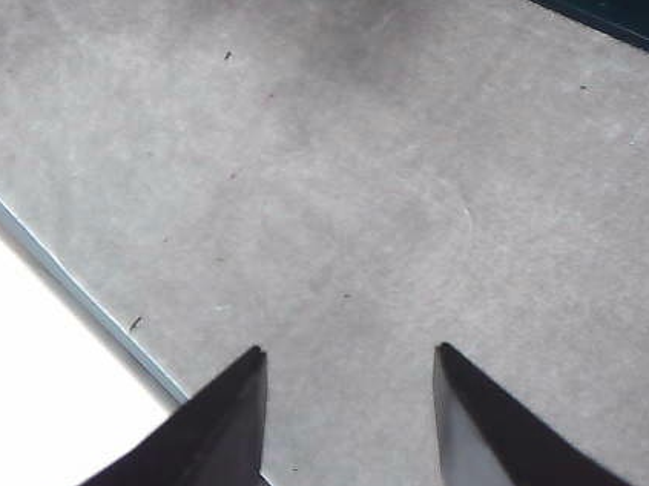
the spot at pixel (92, 149) distance to camera (cm) ... 41.2
depth of the spot at pixel (399, 273) (cm) ... 31.5
the spot at pixel (428, 393) camera range (cm) ... 29.5
